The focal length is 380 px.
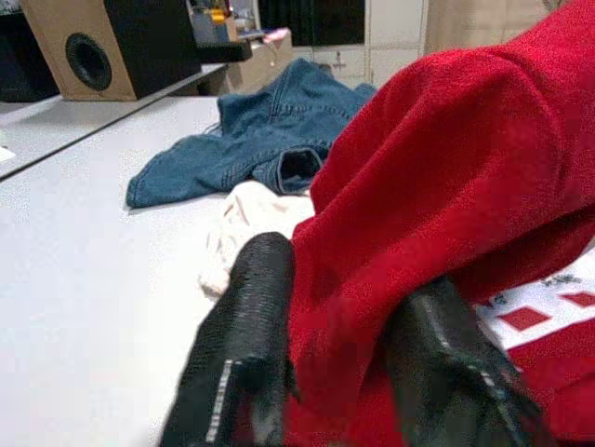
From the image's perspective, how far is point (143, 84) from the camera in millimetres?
806

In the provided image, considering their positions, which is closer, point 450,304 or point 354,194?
point 450,304

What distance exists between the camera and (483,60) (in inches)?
2.73

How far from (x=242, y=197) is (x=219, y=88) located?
804 millimetres

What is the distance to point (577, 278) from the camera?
0.22m

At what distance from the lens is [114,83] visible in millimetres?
796

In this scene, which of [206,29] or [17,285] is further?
[206,29]

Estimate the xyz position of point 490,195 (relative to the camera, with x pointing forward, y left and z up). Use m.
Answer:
(0.066, -0.033, 0.005)

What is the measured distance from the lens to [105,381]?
0.816 ft

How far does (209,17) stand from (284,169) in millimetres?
853

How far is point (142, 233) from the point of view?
0.39 metres

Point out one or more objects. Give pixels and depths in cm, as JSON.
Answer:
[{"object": "white cloth", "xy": [246, 218], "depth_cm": 34.6}]

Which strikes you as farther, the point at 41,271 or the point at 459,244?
the point at 41,271

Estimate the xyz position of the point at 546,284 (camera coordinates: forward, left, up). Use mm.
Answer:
(216, -139, -33)

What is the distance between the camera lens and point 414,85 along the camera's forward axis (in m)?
0.08

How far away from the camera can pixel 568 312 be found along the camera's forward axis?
0.19m

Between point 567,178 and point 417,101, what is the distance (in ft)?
0.10

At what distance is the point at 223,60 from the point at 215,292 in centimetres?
88.5
